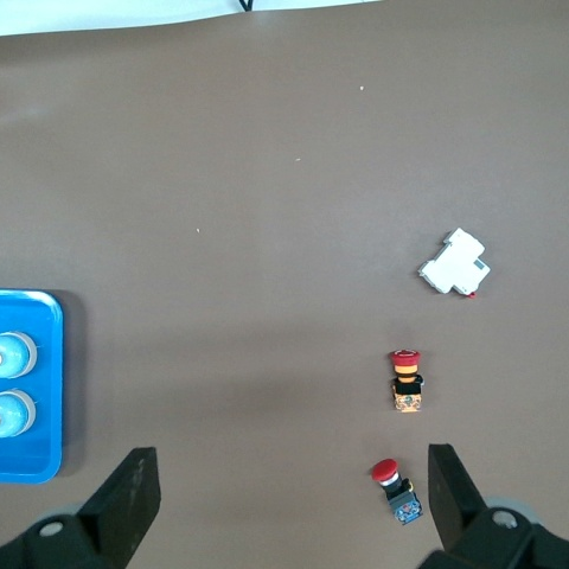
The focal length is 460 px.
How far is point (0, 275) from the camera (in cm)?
64.5
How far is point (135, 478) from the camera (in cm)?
13.1
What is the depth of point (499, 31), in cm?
60.7
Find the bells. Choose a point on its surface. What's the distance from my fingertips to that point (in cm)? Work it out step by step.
Where the fingertips would meet: pixel (293, 453), depth: about 16.4 cm
Bells: pixel (7, 353), depth: about 60.6 cm
Forward = object depth - fingertip depth = 60.6 - 16.4 = 44.2 cm
Right of the fingertips: about -41.1 cm
Down from the fingertips: about 3.0 cm
Straight-line distance = sqrt(forward^2 + right^2 + down^2) = sqrt(44.2^2 + (-41.1)^2 + 3.0^2) = 60.4 cm
